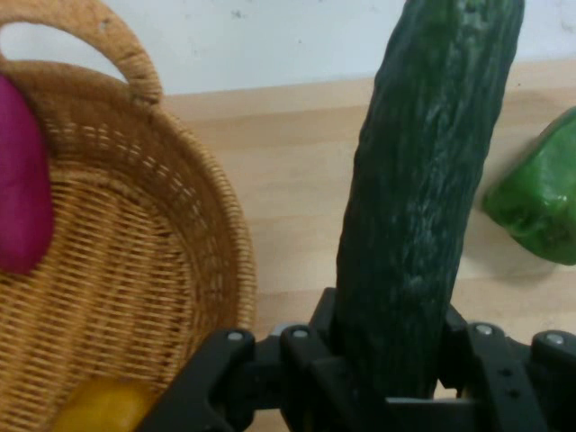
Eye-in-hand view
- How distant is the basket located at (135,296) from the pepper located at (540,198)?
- around 9.5 in
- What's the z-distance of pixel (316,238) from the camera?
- around 13.5 in
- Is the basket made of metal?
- No, it's woven wicker.
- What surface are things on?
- They are on a light wooden surface.
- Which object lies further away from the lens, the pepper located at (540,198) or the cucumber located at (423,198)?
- the pepper
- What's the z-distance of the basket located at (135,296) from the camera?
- around 13.1 in
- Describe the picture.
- A black gripper holds a dark green cucumber above a light wooden surface, with a wicker basket holding a purple item and a yellow-orange item on the left and a green pepper on the right.
